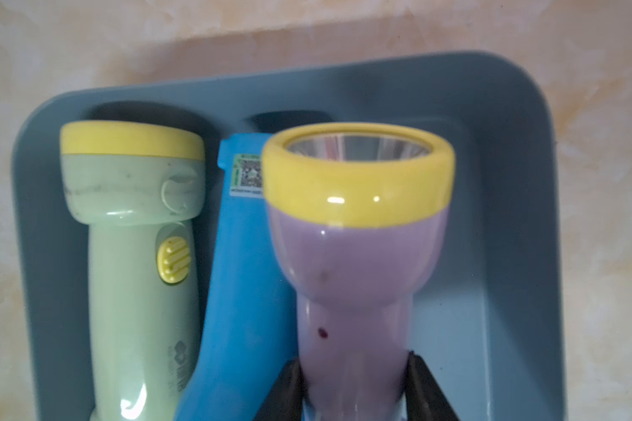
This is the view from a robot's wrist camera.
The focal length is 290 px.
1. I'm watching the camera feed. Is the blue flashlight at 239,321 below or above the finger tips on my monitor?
above
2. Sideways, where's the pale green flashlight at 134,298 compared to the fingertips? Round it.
8 centimeters to the left
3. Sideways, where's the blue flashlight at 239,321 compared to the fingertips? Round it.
4 centimeters to the left
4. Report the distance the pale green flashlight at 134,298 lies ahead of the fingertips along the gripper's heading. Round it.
approximately 2 centimeters
